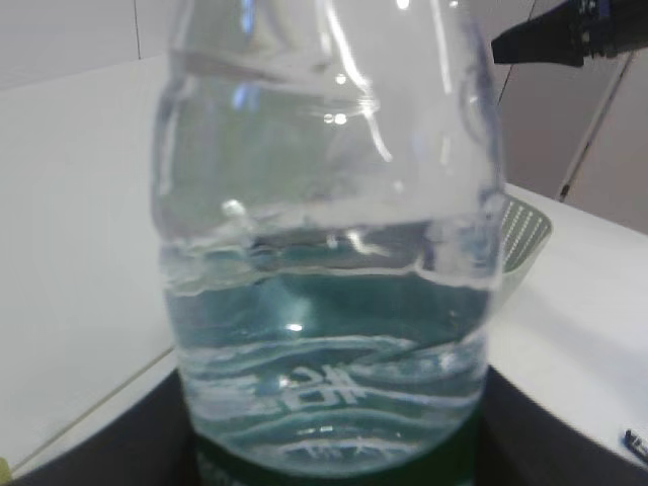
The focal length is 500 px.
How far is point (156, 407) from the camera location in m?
0.081

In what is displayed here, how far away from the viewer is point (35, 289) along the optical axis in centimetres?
51.9

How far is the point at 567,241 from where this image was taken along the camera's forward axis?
0.700 m

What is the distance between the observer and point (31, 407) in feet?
1.364

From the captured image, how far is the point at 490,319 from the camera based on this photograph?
543 mm

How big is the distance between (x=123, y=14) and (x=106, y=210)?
0.508 meters

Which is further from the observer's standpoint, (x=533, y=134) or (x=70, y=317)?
(x=533, y=134)

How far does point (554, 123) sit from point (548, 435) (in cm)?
184.0

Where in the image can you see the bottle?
(325, 254)

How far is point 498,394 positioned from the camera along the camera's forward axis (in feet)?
0.278

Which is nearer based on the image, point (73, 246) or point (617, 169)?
point (73, 246)

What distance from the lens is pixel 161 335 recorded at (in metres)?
0.492

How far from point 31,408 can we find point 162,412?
417 millimetres

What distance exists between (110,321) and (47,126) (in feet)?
1.473

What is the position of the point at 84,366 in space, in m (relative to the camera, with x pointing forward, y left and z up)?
(0.454, 0.217, -0.125)

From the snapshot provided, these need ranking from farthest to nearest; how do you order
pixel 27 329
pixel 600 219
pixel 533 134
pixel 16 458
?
pixel 533 134
pixel 600 219
pixel 27 329
pixel 16 458

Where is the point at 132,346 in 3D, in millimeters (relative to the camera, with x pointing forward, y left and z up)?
(476, 183, -113)

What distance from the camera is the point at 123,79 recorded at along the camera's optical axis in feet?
3.175
